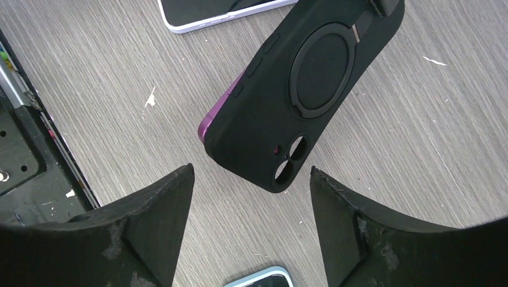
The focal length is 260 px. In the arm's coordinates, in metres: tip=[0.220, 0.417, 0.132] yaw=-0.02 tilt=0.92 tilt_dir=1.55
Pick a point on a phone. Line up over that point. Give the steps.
Phone: at (262, 128)
Going straight down, the gripper lands at: (250, 173)
Error right in the image ≈ 0.007 m
Error up in the image ≈ 0.024 m
Image right, in the arm's axes = (cos(yaw), sin(yaw)) = (cos(-0.02), sin(-0.02)) = (1.000, -0.020)
Image up, in the arm's axes = (-sin(yaw), cos(yaw)) = (0.020, 1.000)
Move = error right * image right + error up * image up = 0.007 * (1.000, -0.020) + 0.024 * (0.020, 1.000) = (0.007, 0.024) m
Goal = tip + move = (0.220, 0.417) + (0.007, 0.024) = (0.227, 0.441) m
Length of the move = sqrt(0.007^2 + 0.024^2) = 0.025 m
Lined up before the move (within 0.02 m)? 0.025 >= 0.02, so no
